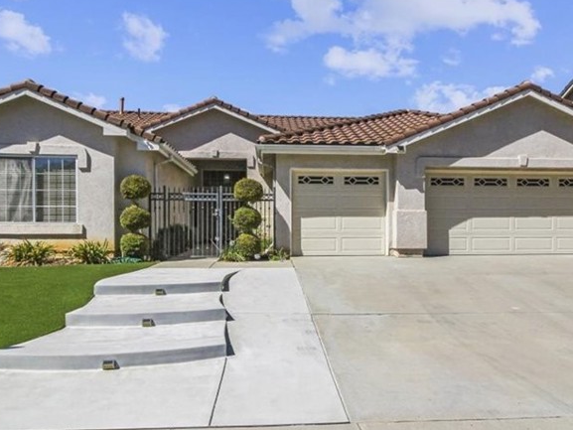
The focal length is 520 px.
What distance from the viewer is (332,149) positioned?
44.9 feet

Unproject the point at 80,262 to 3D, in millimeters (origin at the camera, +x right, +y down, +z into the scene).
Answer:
(-4983, 1182, 13027)

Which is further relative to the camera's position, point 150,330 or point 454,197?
point 454,197

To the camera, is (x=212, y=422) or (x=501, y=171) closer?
(x=212, y=422)

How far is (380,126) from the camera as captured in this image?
15.8m

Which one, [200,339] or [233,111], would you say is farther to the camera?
[233,111]

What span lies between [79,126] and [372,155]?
297 inches

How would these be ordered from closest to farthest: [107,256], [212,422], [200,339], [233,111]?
1. [212,422]
2. [200,339]
3. [107,256]
4. [233,111]

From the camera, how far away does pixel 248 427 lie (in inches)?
168

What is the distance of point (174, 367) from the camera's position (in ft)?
19.2

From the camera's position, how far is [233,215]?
14.0 meters

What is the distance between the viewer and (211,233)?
50.8ft

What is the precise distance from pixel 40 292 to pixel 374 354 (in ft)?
20.3

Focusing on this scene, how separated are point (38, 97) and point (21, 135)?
1.06m

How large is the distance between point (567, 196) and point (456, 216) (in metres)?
3.32

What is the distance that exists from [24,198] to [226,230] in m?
5.14

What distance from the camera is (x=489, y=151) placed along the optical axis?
1403 cm

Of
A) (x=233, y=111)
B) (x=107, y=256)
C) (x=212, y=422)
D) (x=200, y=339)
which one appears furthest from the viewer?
(x=233, y=111)

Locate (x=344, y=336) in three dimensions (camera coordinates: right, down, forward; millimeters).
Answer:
(782, 1637, 6930)

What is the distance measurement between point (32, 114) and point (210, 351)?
33.4 feet

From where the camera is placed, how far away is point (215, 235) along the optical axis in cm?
1468

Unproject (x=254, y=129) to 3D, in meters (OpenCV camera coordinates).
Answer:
(-1.17, -3.20, 20.12)

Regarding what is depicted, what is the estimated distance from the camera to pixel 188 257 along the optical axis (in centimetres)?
1415
